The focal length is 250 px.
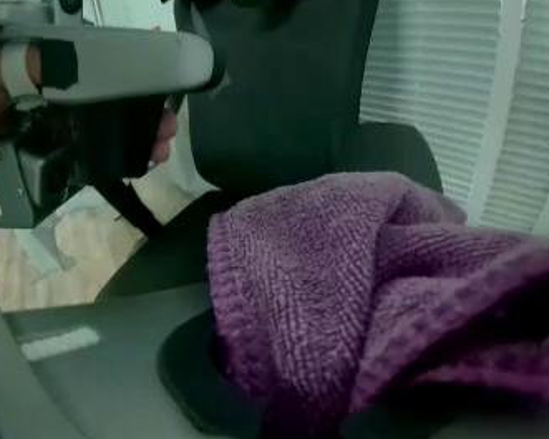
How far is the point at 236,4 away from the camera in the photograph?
14.23 inches

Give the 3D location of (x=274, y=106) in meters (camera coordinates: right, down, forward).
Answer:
(-0.006, -0.236, 0.497)

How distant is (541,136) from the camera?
0.28 meters

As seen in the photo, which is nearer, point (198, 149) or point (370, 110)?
point (370, 110)

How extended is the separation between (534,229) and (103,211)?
2.20 meters

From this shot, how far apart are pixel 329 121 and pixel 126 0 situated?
6.584 ft

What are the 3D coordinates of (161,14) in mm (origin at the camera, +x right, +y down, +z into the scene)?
(-661, -1007, 1006)

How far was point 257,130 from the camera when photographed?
544mm

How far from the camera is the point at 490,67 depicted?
277 mm

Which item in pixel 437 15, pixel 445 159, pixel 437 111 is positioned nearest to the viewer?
pixel 437 15

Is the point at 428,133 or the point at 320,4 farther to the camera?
the point at 428,133

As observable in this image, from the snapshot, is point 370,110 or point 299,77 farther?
point 370,110

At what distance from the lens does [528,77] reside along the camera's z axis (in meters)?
0.23

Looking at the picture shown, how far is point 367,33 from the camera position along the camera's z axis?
33.4cm

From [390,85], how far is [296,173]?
0.30 m

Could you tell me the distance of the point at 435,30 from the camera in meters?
0.31

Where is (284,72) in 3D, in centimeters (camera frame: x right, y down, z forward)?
(1.1, -29.5, 44.9)

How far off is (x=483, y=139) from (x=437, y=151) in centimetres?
11.4

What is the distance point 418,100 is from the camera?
1.407 feet

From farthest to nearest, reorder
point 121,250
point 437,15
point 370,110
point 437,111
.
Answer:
point 121,250
point 370,110
point 437,111
point 437,15

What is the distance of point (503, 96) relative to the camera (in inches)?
11.08

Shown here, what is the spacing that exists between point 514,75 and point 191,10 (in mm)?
738

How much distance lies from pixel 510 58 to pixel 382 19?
0.27 meters
